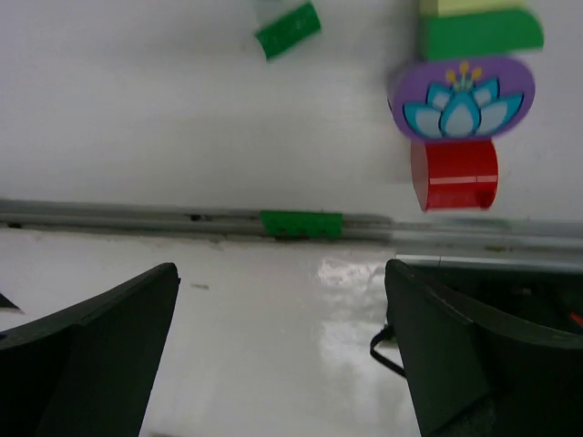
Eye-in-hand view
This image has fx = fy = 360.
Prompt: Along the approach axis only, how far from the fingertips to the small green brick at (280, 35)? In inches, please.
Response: 4.4 in

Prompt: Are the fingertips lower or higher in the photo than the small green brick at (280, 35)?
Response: Lower

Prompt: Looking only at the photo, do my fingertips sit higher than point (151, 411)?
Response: Yes

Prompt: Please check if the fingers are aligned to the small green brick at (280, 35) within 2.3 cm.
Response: No

